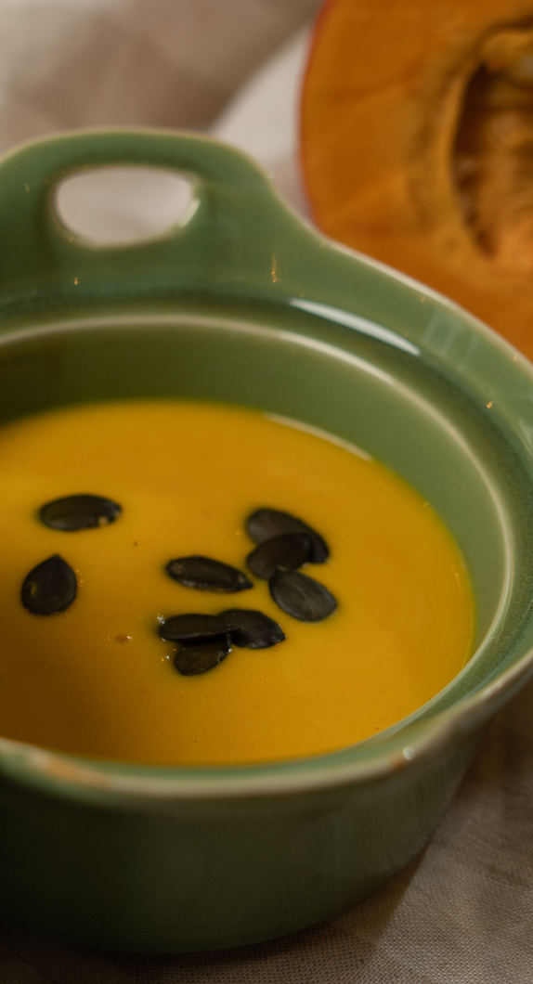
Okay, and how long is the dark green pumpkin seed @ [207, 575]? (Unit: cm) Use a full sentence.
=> Judging from the image, the dark green pumpkin seed @ [207, 575] is about 1.4 cm long.
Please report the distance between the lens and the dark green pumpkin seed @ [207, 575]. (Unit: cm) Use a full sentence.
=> As far as I can tell, the dark green pumpkin seed @ [207, 575] is 20.7 cm from the camera.
